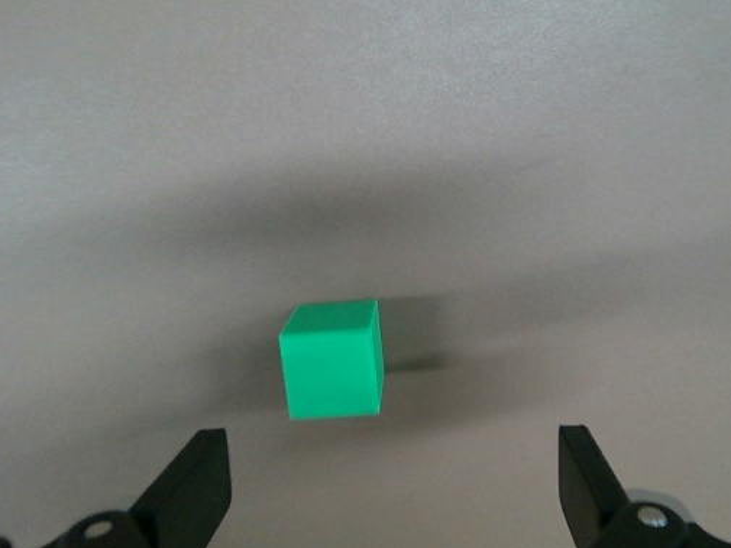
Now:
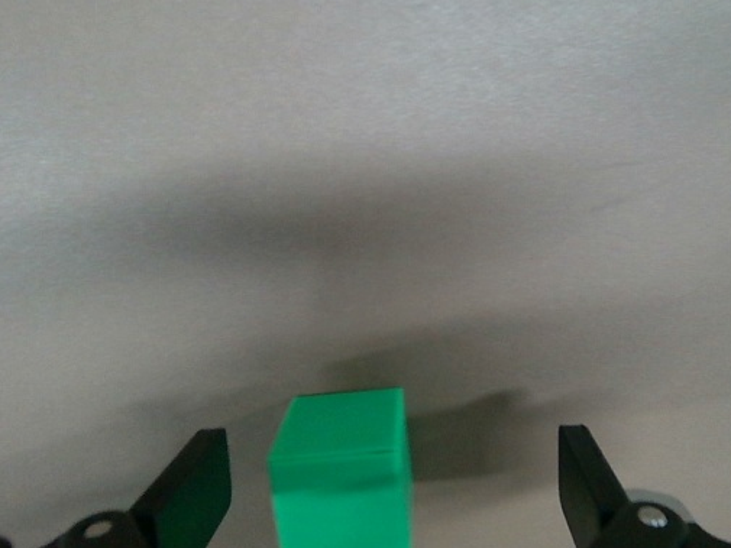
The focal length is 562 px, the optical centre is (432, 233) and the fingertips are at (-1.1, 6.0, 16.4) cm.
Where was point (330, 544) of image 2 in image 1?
[325, 394]
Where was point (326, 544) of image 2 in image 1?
[322, 394]
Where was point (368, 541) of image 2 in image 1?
[352, 393]
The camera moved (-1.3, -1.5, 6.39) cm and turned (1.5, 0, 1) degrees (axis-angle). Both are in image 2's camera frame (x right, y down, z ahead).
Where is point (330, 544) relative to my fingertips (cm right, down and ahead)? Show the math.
Match in image 1: (325, 394)
Lens distortion: small
With the camera's turn undone = (325, 394) rotated by (-1.5, 0, -1) degrees = (327, 412)
Parallax in y = 412 - 544 = -132 px
Pixels from centre = 412 - 233 = 179 px
Depth = (focal length × move down - pixels from centre × move ahead) / parallax = (562 × (-1.5) - 179 × 6.39) / (-132) = (-843 - 1143.81) / (-132) = -1986.81 / (-132) = 15.1 cm
Right of the camera = (x - centre x) × depth / focal length = (330 - 432) × 15.1 / 562 = -2.7 cm
Down from the camera = (y - centre y) × depth / focal length = (544 - 233) × 15.1 / 562 = 8.4 cm
Offset = (right, down, depth) - fingertips = (-2.7, 8.4, 15.1) - (-1.1, 6.0, 16.4) = (-1.6, 2.4, -1.3) cm
Between the fingers? no
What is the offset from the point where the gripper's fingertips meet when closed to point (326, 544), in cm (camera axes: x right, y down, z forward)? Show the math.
Match in image 1: (322, 394)
Lens distortion: small
With the camera's turn undone = (322, 394) rotated by (-1.5, 0, -1) degrees = (324, 412)
Parallax in y = 412 - 544 = -132 px
Pixels from centre = 412 - 233 = 179 px
Depth = (focal length × move down - pixels from centre × move ahead) / parallax = (562 × (-1.5) - 179 × 6.39) / (-132) = (-843 - 1143.81) / (-132) = -1986.81 / (-132) = 15.1 cm
Right of the camera = (x - centre x) × depth / focal length = (326 - 432) × 15.1 / 562 = -2.8 cm
Down from the camera = (y - centre y) × depth / focal length = (544 - 233) × 15.1 / 562 = 8.4 cm
Offset = (right, down, depth) - fingertips = (-2.8, 8.4, 15.1) - (-1.1, 6.0, 16.4) = (-1.7, 2.4, -1.3) cm
Between the fingers? no
